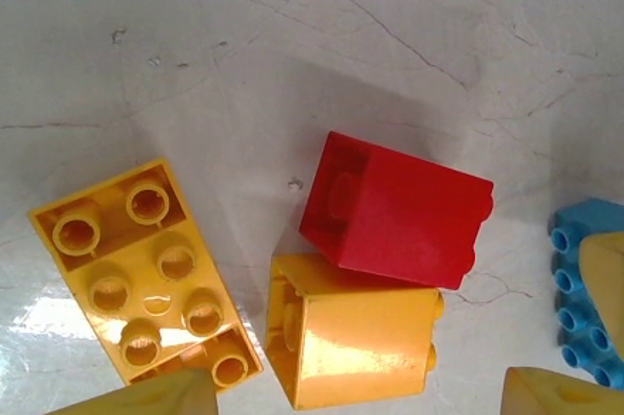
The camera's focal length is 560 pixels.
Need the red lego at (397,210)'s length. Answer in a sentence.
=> The real-world length of the red lego at (397,210) comes to approximately 1.9 inches.
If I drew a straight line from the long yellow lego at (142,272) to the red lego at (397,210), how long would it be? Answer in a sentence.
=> The 3D distance between the long yellow lego at (142,272) and the red lego at (397,210) comes to 2.5 inches.
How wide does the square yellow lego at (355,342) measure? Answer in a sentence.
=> The physical width of the square yellow lego at (355,342) comes out to 1.9 inches.
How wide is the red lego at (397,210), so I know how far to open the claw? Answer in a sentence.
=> The real width of the red lego at (397,210) is roughly 1.2 inches.
